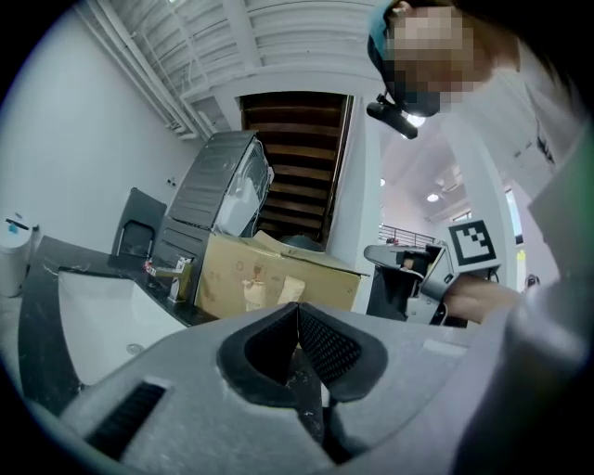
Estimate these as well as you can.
[request] What's the camera's distance to point (303, 286) in inches? Leave out the unit.
[reply] 11.3
[request] Can you tell how far point (192, 136) is from the camera in inches? Leave out the unit.
[reply] 67.0
[request] I want to know how far point (206, 262) is from point (213, 268). Give it in inches. Leave out the unit.
[reply] 1.6
[request] Please compute the straight-line distance between point (303, 286) and point (241, 227). Give it in inches. Leave out the unit.
[reply] 34.1
[request] Can you tell how far point (213, 268) is from the camera in inches? Leave out the unit.
[reply] 17.2
[request] Which object, point (189, 250) or point (232, 276), has more distance to the camera?
[reply] point (189, 250)
[request] What's the depth of point (241, 227) in this frame in inches? Leave out the unit.
[reply] 40.1
